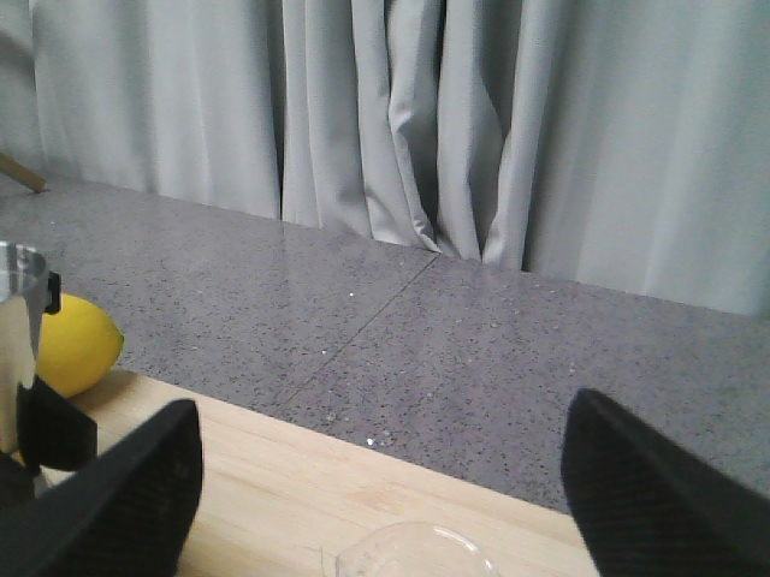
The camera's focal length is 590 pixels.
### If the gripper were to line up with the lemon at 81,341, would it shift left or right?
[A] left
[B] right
[A]

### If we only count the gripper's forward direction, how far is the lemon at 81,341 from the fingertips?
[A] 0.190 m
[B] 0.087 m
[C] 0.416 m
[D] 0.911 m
[A]

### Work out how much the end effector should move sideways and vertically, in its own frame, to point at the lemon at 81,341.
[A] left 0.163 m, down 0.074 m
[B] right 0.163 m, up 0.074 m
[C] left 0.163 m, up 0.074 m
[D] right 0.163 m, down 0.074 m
[A]

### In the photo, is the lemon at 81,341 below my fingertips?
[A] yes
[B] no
[B]

